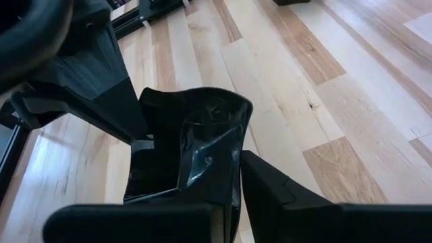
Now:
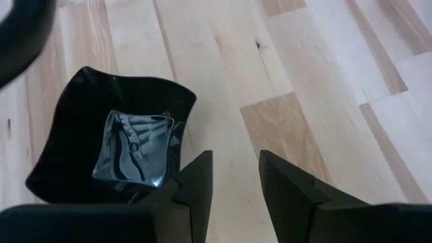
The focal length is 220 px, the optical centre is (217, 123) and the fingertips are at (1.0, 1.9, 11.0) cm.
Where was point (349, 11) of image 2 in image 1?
[385, 70]
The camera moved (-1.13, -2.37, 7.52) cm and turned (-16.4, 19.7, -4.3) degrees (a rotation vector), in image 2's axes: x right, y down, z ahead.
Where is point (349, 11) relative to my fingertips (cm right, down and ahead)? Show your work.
Match in image 1: (385, 70)
Lens distortion: small
With the camera's turn undone = (385, 70) rotated by (16.4, -19.7, 4.3) degrees = (302, 23)
Shift in x = 302 - 349 = -47 px
Pixels from centre = 302 - 217 = 85 px
Depth = (focal length · move right - pixels from centre · move ahead) / shift = (220 · (-1.13) - 85 · 7.52) / (-47) = (-248.6 - 639.2) / (-47) = -887.8 / (-47) = 18.9 cm
Right of the camera ≈ 11.5 cm
Down from the camera ≈ -9.8 cm
From the fingertips = (right, down, depth) - fingertips = (11.5, -9.8, 18.9) - (1.0, 1.9, 11.0) = (10.5, -11.7, 7.9) cm
Is that point where the fingertips would close? no
